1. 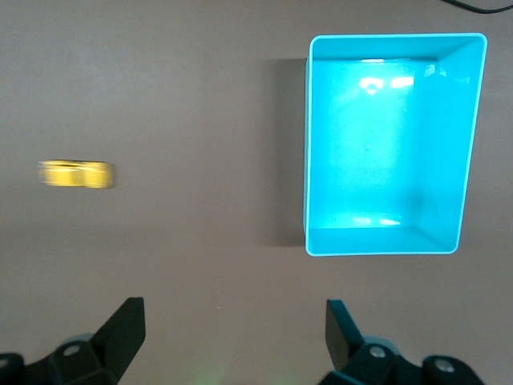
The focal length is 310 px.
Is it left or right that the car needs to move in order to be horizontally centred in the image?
Right.
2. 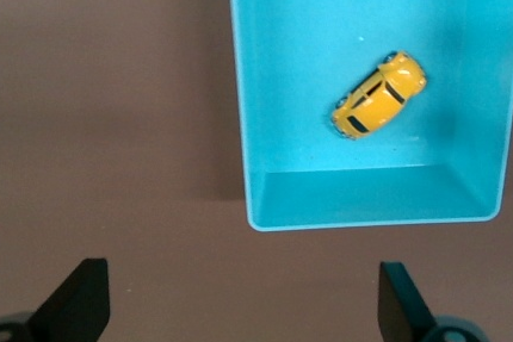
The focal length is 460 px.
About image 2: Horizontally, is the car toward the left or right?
Right.
